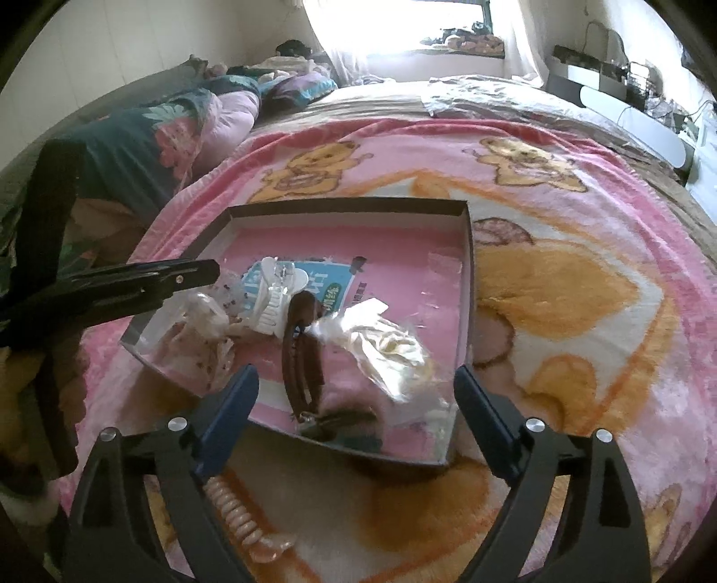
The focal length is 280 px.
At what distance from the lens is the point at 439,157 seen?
389 mm

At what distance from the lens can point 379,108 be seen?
73.2 cm

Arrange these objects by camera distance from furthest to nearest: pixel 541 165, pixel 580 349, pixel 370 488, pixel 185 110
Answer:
1. pixel 185 110
2. pixel 541 165
3. pixel 580 349
4. pixel 370 488

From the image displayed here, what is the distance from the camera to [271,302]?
0.202 metres

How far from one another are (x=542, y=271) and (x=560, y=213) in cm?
12.3

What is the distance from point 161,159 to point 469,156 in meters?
0.569

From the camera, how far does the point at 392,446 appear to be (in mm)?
146

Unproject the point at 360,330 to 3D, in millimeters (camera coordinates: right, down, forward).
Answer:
(3, 21, 159)

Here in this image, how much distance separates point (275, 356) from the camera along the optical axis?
0.204 meters

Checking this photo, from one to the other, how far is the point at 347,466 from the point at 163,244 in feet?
1.517

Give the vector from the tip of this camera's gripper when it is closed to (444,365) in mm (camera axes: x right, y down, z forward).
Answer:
(59, 11, 45)

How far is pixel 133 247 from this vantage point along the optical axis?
47.2cm

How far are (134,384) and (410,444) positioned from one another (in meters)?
0.273

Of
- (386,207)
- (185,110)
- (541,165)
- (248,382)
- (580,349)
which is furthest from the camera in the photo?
(185,110)

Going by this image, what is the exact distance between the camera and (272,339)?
214mm

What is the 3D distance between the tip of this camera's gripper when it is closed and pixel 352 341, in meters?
0.026

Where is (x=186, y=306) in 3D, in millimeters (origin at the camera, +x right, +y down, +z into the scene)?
(-136, 9, 191)

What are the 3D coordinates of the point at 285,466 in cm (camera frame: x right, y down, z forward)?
(-4.5, 11.0, 14.7)

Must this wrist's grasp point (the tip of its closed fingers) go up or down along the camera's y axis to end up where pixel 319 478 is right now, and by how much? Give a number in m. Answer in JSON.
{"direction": "down", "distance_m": 0.075}

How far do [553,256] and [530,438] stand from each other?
22.8cm

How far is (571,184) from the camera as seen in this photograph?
0.296 m

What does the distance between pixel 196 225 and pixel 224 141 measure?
37.3 cm

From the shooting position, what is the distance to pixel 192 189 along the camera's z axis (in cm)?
46.5

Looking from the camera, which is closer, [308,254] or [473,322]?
[473,322]

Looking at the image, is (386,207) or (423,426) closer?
(423,426)

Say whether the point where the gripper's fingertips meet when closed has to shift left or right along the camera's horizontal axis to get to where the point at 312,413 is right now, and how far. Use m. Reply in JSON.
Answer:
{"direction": "left", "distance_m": 0.025}

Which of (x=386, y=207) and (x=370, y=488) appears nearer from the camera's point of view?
(x=370, y=488)
